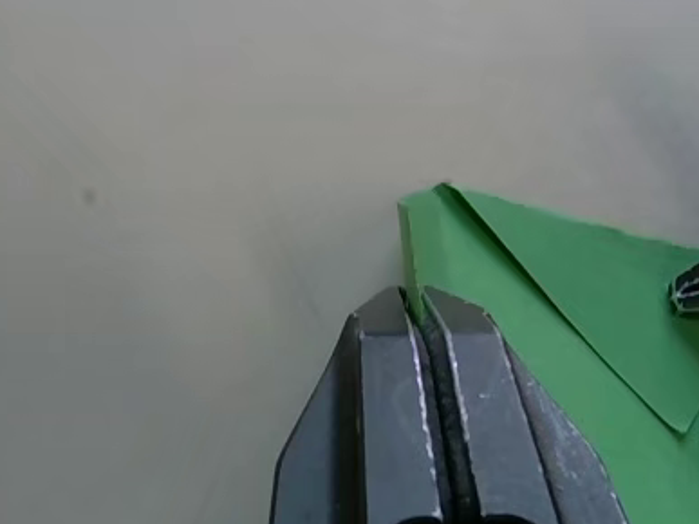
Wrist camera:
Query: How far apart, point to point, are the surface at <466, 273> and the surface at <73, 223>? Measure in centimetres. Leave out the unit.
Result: 6.9
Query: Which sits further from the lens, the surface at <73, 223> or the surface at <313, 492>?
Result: surface at <73, 223>
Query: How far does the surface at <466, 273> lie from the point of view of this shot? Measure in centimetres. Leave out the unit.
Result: 12.6
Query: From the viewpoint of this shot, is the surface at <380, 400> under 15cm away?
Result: Yes
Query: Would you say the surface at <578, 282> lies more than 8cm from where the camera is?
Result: Yes
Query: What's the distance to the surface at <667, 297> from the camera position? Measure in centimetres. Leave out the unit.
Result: 13.7
